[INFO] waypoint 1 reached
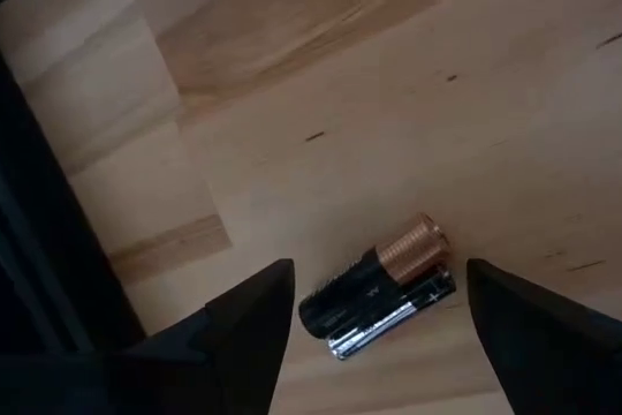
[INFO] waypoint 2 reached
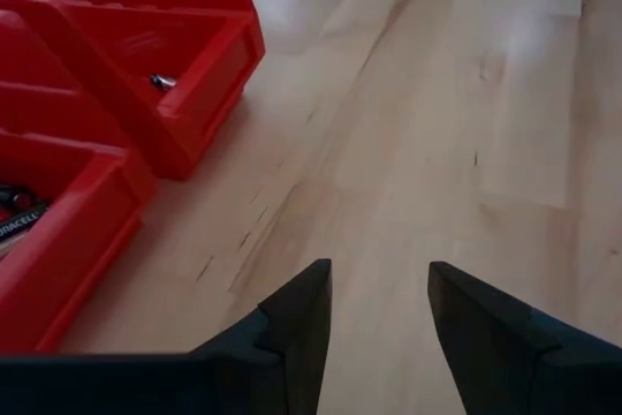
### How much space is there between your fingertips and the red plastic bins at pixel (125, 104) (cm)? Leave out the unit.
12.1

